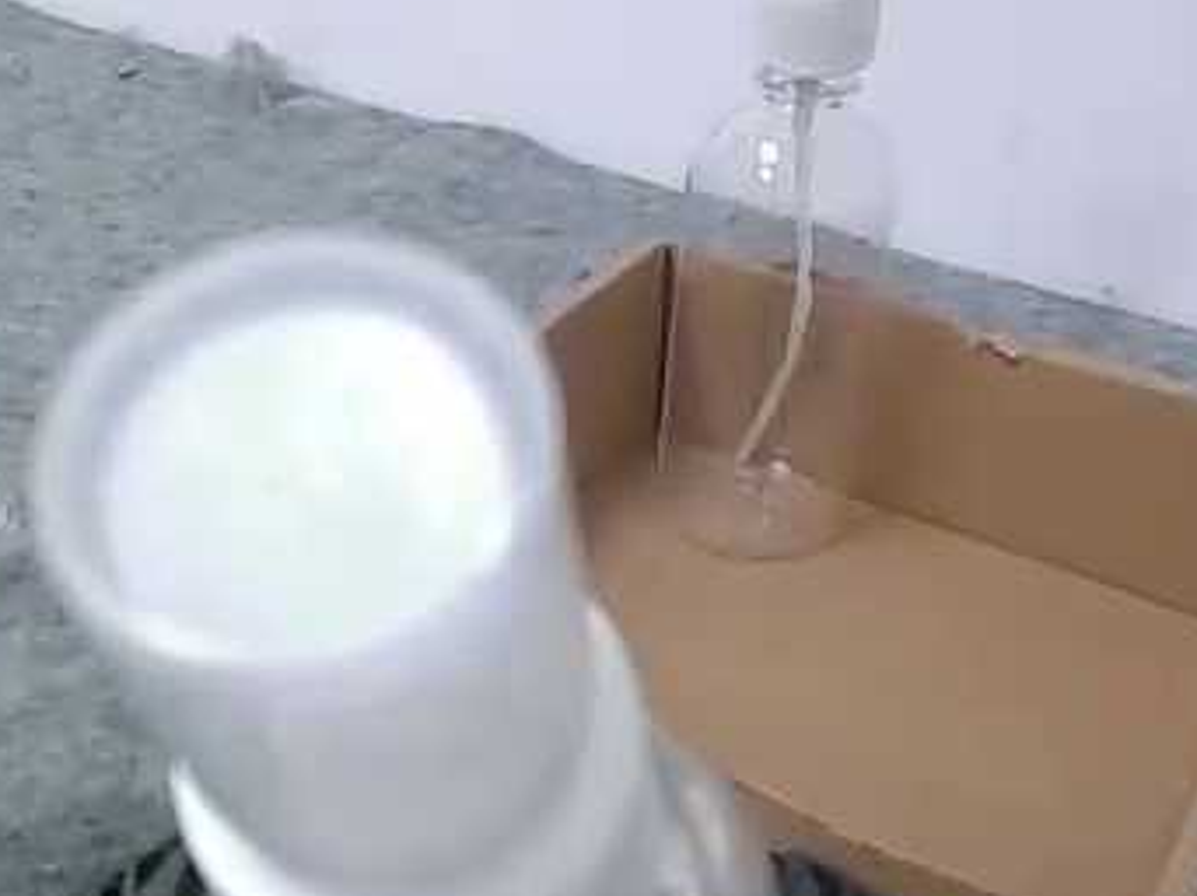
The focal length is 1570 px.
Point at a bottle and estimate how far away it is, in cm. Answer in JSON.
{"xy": [799, 155], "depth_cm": 31.0}
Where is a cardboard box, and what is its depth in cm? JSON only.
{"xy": [995, 705], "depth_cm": 31.8}
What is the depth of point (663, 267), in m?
0.37
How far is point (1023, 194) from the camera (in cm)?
46.8
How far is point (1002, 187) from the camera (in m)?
0.47
